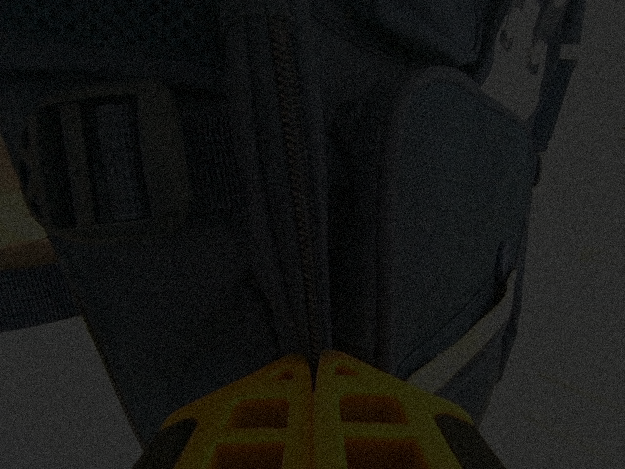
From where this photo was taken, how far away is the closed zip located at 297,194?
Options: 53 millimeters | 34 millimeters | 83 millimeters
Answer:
83 millimeters
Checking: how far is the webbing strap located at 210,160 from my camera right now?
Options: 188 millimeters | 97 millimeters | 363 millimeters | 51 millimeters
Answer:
97 millimeters
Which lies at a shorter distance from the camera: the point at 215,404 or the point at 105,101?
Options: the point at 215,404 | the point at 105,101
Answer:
the point at 215,404
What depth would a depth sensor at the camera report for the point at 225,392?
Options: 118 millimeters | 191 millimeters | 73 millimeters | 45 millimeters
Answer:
73 millimeters
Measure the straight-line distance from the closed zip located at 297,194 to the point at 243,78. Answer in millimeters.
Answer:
26 millimeters
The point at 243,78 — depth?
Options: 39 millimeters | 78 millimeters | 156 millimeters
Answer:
78 millimeters
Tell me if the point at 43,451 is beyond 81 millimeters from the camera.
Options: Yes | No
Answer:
Yes
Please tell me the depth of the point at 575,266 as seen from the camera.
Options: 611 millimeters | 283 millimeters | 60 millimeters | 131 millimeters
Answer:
611 millimeters
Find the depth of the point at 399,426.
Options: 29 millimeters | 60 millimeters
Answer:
60 millimeters
